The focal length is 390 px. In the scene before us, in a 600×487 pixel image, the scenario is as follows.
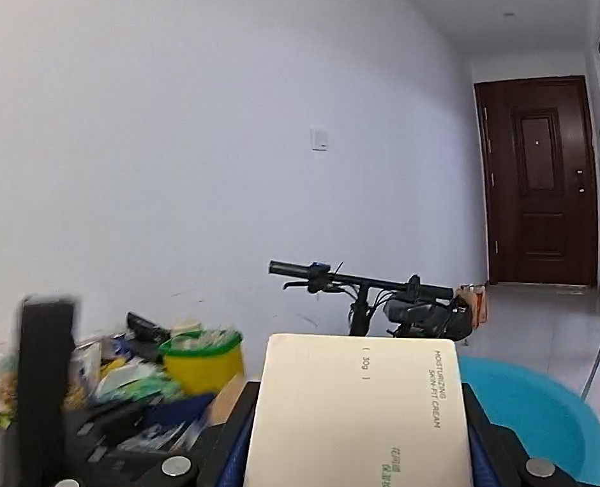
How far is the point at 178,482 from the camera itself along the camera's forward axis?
0.07 metres

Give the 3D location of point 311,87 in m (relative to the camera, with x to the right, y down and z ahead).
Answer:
(0.032, -0.620, 1.466)

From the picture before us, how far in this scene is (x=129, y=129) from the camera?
2.906 ft

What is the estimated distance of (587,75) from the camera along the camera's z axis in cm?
278.7

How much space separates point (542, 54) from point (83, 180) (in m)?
4.11

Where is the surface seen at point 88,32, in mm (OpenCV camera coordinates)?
(-534, -530, 762)

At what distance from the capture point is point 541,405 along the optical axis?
0.31 meters

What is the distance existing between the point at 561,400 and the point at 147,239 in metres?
0.91

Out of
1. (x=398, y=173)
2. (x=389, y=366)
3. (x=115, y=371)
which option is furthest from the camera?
(x=398, y=173)

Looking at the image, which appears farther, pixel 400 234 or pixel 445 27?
pixel 445 27

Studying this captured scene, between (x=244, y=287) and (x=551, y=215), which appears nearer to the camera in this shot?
(x=244, y=287)

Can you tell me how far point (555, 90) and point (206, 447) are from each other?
167.92 inches

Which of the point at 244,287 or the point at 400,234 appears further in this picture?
the point at 400,234

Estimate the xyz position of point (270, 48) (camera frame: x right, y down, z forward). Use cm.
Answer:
(-12.4, -69.9, 127.8)

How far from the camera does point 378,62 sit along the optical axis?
1919mm

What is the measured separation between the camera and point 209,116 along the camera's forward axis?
1085 millimetres

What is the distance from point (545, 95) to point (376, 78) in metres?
2.50

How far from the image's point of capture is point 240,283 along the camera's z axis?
3.879 ft

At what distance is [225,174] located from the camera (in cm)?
114.1

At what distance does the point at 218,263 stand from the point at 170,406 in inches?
34.93

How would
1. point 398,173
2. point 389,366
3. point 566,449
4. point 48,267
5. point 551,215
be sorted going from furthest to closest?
1. point 551,215
2. point 398,173
3. point 48,267
4. point 566,449
5. point 389,366

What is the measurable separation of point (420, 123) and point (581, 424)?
2387 mm

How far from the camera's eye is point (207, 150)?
108.6 cm
